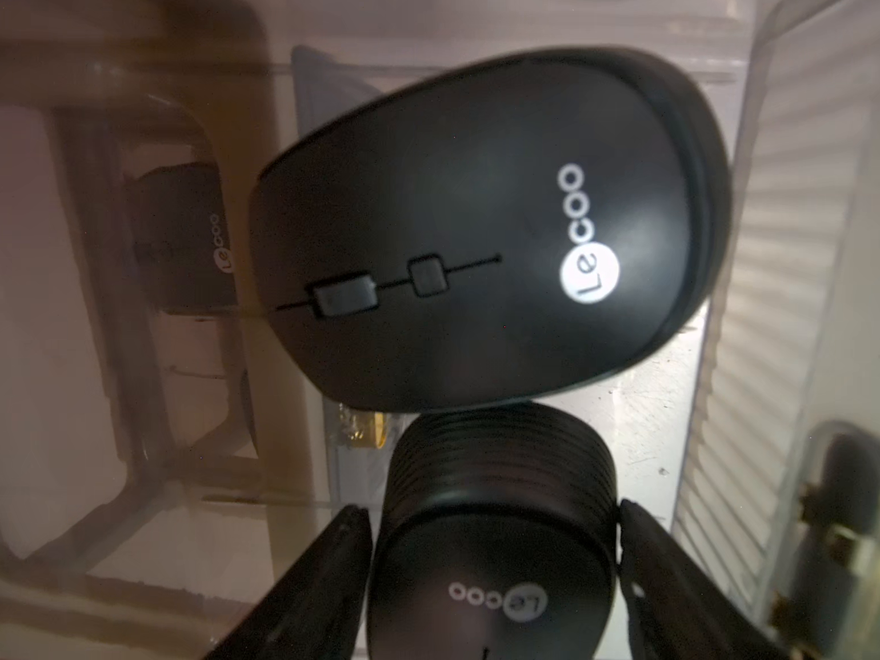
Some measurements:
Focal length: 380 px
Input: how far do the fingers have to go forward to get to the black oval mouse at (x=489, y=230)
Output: 0.6 centimeters
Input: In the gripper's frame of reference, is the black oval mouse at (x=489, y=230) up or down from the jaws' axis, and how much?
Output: up by 6.9 centimeters
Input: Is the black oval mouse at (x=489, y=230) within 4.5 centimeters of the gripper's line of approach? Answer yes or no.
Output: no
